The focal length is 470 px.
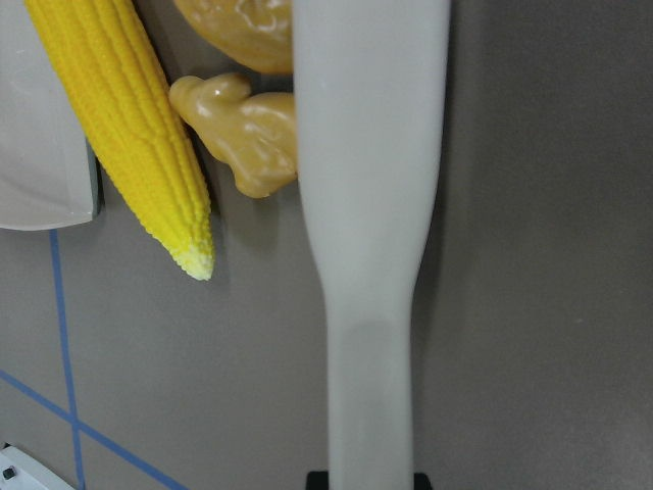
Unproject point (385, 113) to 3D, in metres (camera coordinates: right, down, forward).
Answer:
(0.015, -0.035, 0.127)

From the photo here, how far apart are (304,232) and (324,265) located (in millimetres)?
97

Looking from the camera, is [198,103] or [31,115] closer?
[198,103]

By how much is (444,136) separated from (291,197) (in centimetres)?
8.1

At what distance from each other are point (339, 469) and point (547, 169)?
12.3cm

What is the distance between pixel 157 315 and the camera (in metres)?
0.31

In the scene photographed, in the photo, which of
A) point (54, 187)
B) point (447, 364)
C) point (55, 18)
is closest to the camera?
point (447, 364)

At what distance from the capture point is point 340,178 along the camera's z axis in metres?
0.13

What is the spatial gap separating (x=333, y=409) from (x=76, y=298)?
29.1cm

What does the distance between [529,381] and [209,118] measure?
7.08 inches

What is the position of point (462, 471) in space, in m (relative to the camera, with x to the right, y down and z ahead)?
(0.062, 0.104, 0.215)

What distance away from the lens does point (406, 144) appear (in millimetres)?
130

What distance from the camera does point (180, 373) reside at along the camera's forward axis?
1.013 feet

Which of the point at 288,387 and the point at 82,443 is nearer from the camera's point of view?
the point at 288,387

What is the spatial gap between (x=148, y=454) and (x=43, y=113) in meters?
0.26

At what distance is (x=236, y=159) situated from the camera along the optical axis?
218 mm

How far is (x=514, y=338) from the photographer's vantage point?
0.19 meters

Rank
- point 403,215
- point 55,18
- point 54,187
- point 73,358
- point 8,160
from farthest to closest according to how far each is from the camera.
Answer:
point 73,358, point 8,160, point 54,187, point 55,18, point 403,215

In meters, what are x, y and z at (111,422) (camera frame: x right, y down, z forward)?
(-0.169, 0.140, 0.369)

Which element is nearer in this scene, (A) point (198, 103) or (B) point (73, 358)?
(A) point (198, 103)

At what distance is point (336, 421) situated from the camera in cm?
13.5

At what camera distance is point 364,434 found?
0.13 meters

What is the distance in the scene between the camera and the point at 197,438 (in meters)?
0.32
